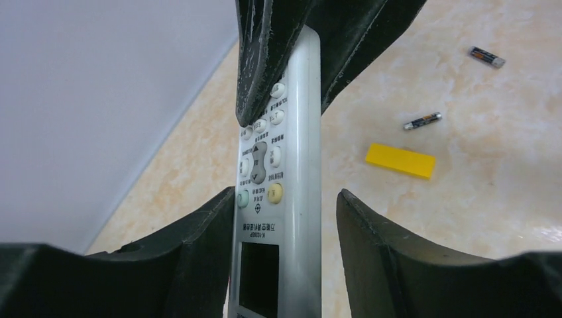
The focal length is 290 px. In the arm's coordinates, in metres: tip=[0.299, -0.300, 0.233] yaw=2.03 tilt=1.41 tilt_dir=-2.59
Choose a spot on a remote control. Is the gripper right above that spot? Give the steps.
Remote control: at (285, 165)
Spot straight below the gripper: (285, 196)
Error right in the image ≈ 0.021 m
Error up in the image ≈ -0.006 m, after correcting for the viewing angle (in raw pixels, the point is above the landing spot)
Image right, in the arm's axes = (cos(yaw), sin(yaw)) = (cos(2.03), sin(2.03)) = (-0.443, 0.896)
Image up, in the arm's axes = (-sin(yaw), cos(yaw)) = (-0.896, -0.443)
Move = error right * image right + error up * image up = 0.021 * (-0.443, 0.896) + (-0.006) * (-0.896, -0.443) = (-0.004, 0.021) m
Target = tip + move = (0.299, -0.300) + (-0.004, 0.021) = (0.295, -0.279) m
Distance to move = sqrt((-0.004)^2 + 0.021^2) = 0.021 m
Lined up (within 0.02 m)? 0.021 >= 0.02, so no
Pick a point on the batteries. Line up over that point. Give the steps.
Batteries: at (422, 120)
Spot straight below the gripper: (285, 196)
Error right in the image ≈ 0.078 m
Error up in the image ≈ 0.154 m
Image right, in the arm's axes = (cos(yaw), sin(yaw)) = (cos(2.03), sin(2.03)) = (-0.443, 0.896)
Image up, in the arm's axes = (-sin(yaw), cos(yaw)) = (-0.896, -0.443)
Move = error right * image right + error up * image up = 0.078 * (-0.443, 0.896) + 0.154 * (-0.896, -0.443) = (-0.173, 0.002) m
Target = tip + move = (0.299, -0.300) + (-0.173, 0.002) = (0.126, -0.298) m
Distance to move = sqrt((-0.173)^2 + 0.002^2) = 0.173 m
Lined up to begin with (within 0.02 m)? 0.173 >= 0.02, so no
